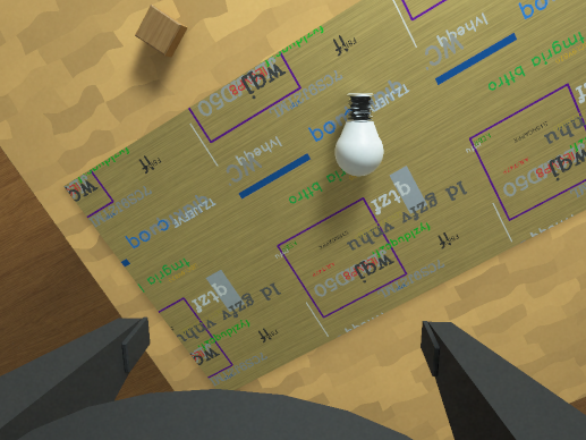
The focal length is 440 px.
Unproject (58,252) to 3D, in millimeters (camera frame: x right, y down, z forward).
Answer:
(-756, 103, 1455)

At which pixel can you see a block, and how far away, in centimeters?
(161, 31), 40.8 centimeters

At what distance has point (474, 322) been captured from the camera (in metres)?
0.50

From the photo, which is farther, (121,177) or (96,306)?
(96,306)

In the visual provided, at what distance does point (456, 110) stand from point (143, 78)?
31.8cm

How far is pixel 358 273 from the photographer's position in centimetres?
49.0

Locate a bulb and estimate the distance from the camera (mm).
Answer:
(359, 140), 404 mm

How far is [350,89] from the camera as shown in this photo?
0.43 meters

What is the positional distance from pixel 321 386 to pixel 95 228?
321 mm

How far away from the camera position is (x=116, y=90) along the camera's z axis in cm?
44.8

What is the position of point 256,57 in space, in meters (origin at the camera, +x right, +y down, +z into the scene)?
(-0.036, -0.162, 0.431)

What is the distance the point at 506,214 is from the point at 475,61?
165mm

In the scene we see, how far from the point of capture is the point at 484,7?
0.40 m

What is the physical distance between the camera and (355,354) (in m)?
0.52

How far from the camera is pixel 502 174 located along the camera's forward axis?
1.473 ft

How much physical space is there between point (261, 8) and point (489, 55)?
22.8 cm

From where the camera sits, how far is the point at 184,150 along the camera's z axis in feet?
1.51
